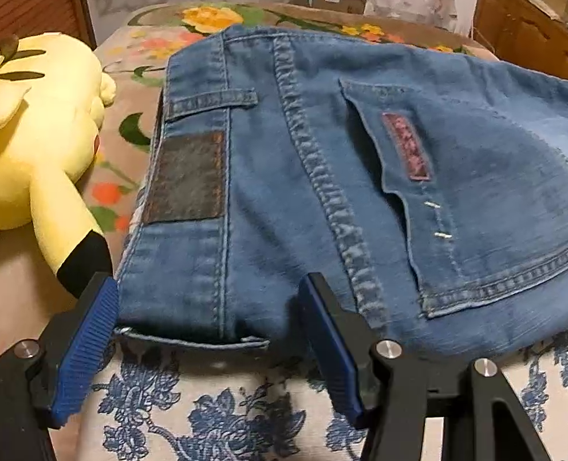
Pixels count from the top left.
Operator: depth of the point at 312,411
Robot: Roughly 4.8 inches.
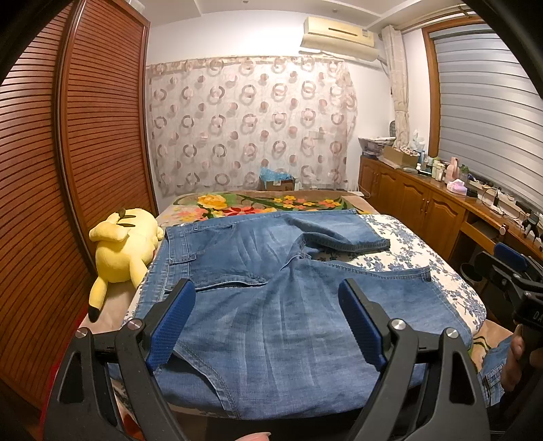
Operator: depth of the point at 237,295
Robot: Roughly 11.2 inches.
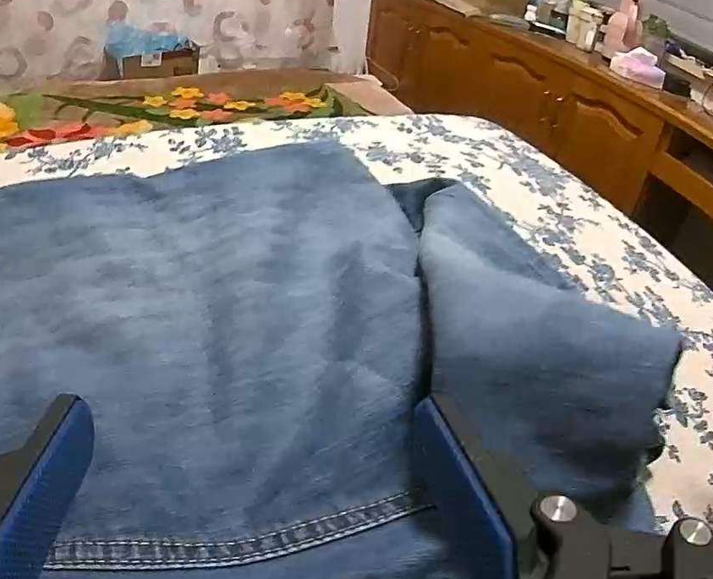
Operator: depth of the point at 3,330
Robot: Roughly 7.2 inches.
